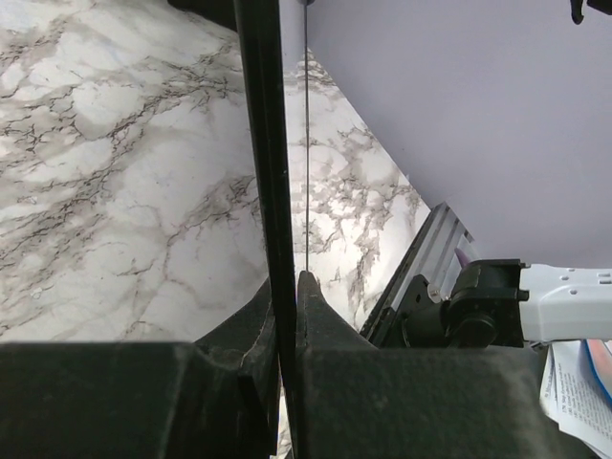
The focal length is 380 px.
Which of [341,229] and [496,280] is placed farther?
[341,229]

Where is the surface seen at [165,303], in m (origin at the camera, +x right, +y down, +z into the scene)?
(-0.112, 0.055, 0.293)

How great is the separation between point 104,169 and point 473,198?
0.56 meters

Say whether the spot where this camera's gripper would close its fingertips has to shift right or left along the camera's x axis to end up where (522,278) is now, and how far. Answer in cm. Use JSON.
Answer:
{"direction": "right", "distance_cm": 21.1}

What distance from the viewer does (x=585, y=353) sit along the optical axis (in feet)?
2.25

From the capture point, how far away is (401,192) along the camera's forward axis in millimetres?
612

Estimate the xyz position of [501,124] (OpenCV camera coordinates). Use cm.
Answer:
(29.6, -16.8, 56.9)

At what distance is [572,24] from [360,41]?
29.0cm

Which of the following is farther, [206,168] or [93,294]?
[206,168]

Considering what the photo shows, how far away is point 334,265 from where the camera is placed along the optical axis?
43.5cm

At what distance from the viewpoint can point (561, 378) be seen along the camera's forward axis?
0.62 m

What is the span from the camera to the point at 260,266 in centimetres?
36.7

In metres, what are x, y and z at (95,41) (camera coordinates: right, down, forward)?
(-0.204, -0.184, 0.354)

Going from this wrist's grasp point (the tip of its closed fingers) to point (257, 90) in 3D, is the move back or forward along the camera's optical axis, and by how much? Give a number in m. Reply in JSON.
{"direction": "back", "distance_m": 0.094}

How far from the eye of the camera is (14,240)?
24.7 centimetres

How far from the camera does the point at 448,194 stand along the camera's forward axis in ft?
2.17

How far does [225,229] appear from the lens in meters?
0.36

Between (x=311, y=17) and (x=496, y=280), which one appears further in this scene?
(x=311, y=17)

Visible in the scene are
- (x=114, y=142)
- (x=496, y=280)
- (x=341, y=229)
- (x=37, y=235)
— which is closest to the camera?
(x=37, y=235)

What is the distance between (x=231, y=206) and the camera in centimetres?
37.6

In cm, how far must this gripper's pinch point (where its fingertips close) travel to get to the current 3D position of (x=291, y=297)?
5.7

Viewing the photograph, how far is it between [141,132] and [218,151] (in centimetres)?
7.9

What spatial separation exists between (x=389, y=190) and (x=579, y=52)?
0.989 feet

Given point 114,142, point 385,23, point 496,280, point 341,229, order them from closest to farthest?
point 114,142, point 496,280, point 341,229, point 385,23

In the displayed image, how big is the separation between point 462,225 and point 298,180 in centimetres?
36.8

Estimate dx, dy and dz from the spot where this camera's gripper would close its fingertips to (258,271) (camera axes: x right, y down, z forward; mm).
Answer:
(-42, 17, 214)

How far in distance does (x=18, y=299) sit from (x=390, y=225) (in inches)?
17.37
